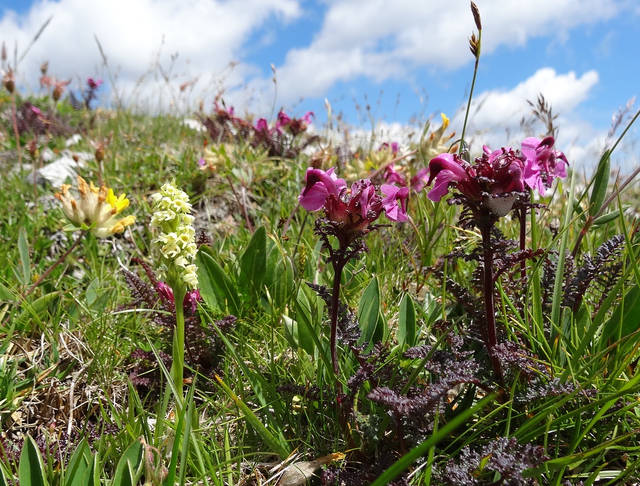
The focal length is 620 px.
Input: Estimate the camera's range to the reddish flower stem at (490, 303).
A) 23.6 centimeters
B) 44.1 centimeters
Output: A) 23.6 centimeters
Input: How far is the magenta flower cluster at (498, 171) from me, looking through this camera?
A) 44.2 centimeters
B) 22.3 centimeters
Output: B) 22.3 centimeters
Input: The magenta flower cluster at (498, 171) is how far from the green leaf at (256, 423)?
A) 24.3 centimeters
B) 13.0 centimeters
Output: B) 13.0 centimeters
